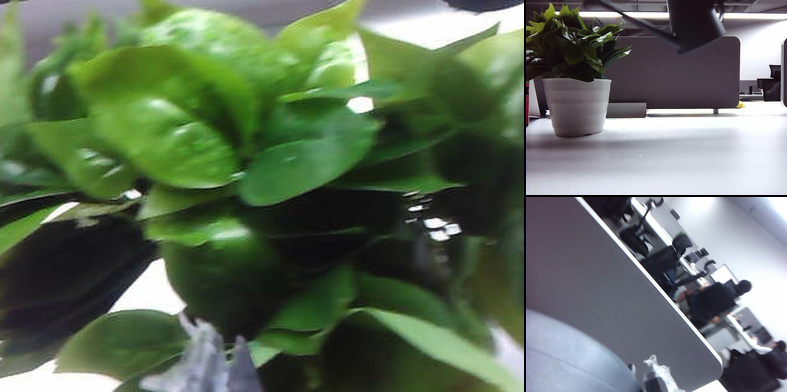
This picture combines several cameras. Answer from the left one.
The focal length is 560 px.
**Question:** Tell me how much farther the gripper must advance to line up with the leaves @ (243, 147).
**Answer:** About 11.7 cm, forward only.

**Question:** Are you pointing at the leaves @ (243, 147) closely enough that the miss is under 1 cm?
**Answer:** No

